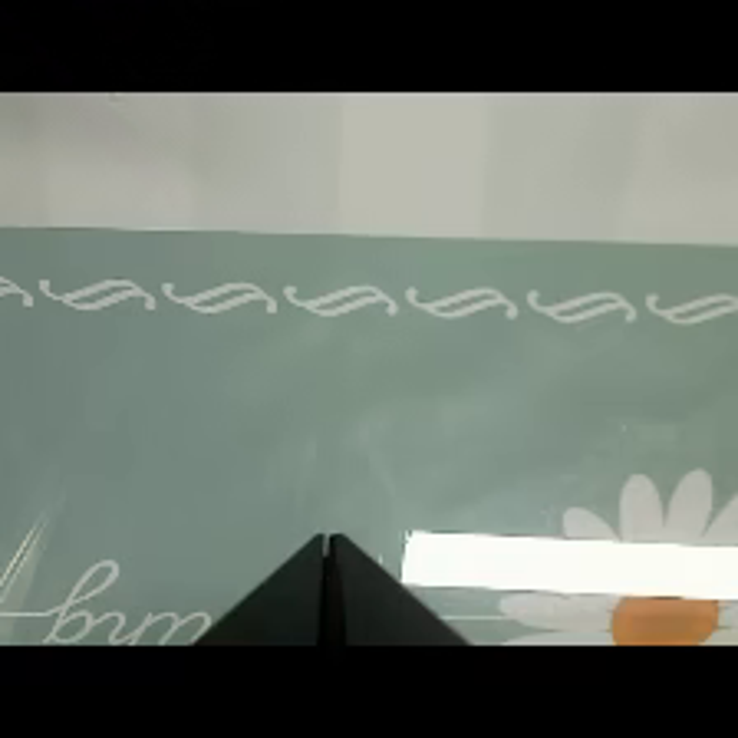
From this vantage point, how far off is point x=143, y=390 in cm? 25.1 cm
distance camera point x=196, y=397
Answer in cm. 25.2 cm
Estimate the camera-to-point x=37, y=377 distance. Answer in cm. 24.7 cm
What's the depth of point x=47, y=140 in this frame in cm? 21.6 cm
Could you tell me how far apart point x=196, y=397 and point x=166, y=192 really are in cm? 6.7 cm
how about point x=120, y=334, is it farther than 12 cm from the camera yes
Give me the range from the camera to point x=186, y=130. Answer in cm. 21.6 cm
